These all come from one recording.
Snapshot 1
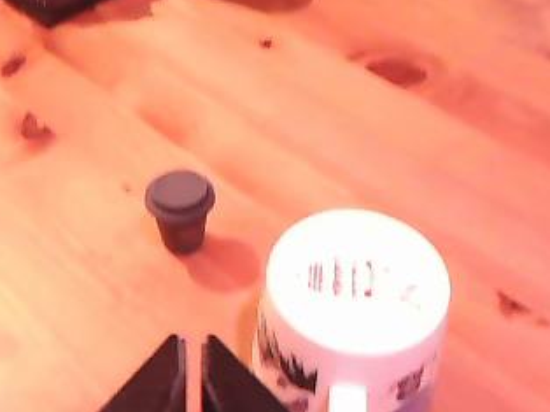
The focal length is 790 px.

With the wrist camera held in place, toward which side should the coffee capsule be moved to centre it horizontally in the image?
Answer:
right
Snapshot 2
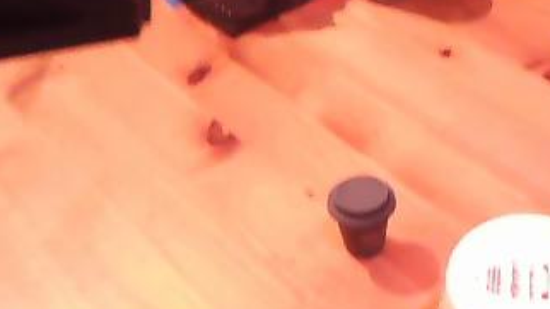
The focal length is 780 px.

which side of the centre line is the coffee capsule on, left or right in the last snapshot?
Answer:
right
